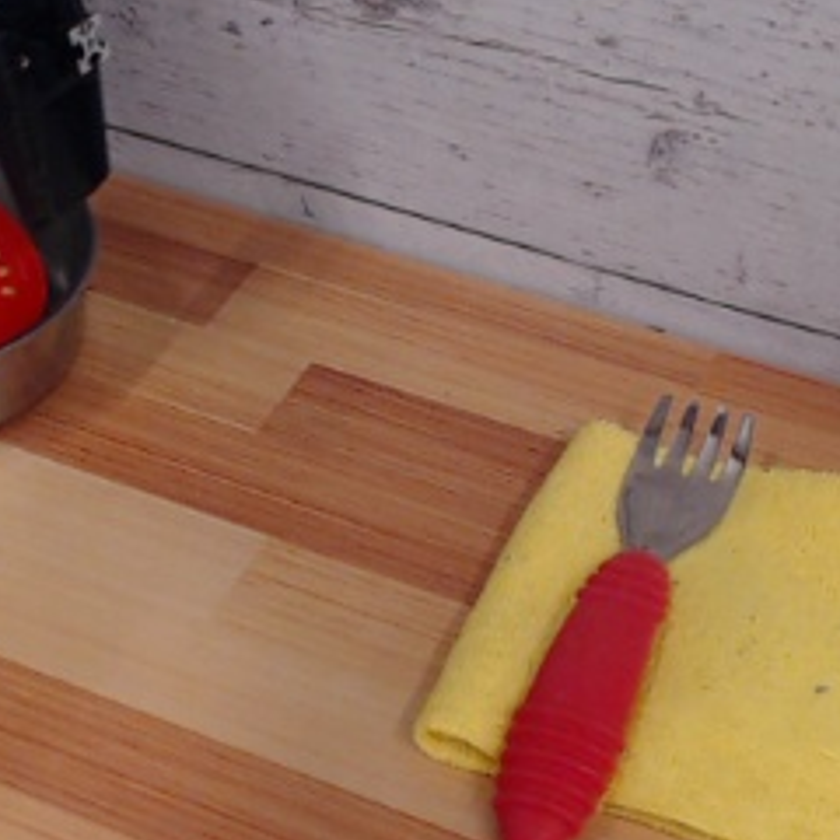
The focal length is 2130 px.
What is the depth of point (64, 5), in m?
0.463
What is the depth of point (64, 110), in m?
0.494
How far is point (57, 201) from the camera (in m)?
0.499
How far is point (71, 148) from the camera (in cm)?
49.9
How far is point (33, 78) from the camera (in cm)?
47.1
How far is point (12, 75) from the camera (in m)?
0.467
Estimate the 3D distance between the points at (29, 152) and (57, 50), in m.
0.025
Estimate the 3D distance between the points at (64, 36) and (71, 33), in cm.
0.2
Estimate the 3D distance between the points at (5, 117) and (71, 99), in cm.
2.5
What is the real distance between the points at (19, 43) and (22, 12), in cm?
0.7
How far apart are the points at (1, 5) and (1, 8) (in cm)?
0.1
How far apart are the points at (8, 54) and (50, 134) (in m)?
0.031
